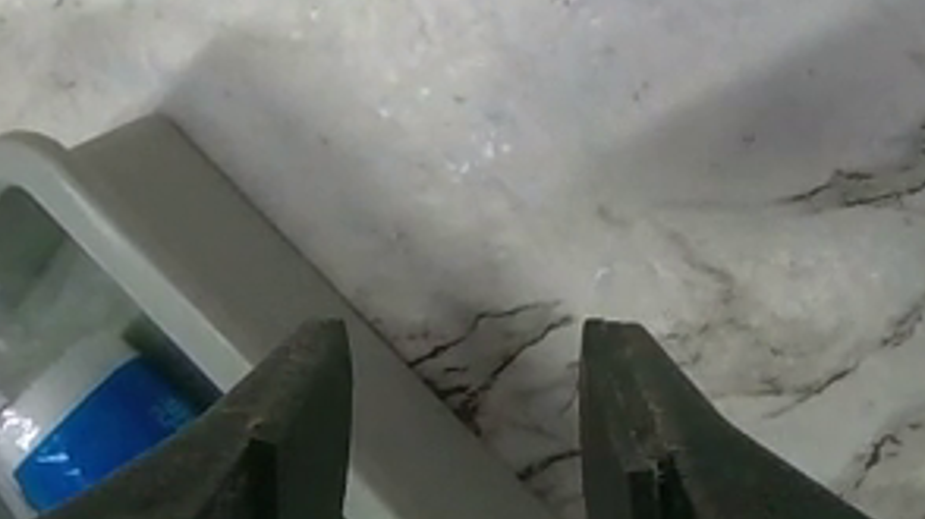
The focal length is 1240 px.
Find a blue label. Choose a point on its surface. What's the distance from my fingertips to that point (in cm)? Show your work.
Where the fingertips would meet: at (464, 340), depth ≈ 14.9 cm
Blue label: at (133, 404), depth ≈ 20.3 cm
Ahead = object depth − fingertip depth = 20.3 − 14.9 = 5.4 cm
Right of the fingertips ≈ -5.7 cm
Down from the fingertips ≈ 1.7 cm
Total distance = √(ahead² + right² + down²) = √(5.4² + (-5.7)² + 1.7²) = 8.0 cm
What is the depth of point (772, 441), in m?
0.186
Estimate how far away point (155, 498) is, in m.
0.090
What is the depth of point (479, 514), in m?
0.190
